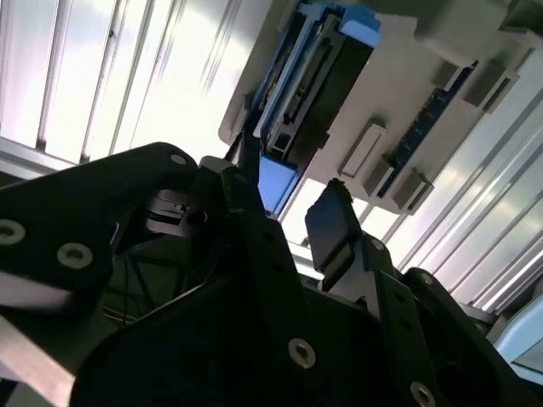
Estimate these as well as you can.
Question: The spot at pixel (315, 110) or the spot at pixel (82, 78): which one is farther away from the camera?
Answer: spot at pixel (82, 78)

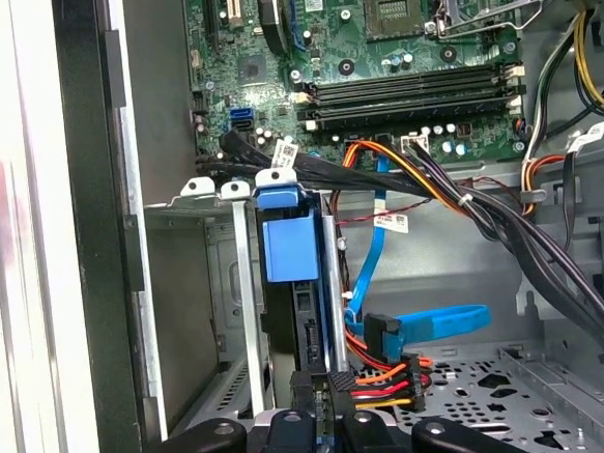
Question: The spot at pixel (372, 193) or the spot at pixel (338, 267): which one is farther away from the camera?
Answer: spot at pixel (372, 193)

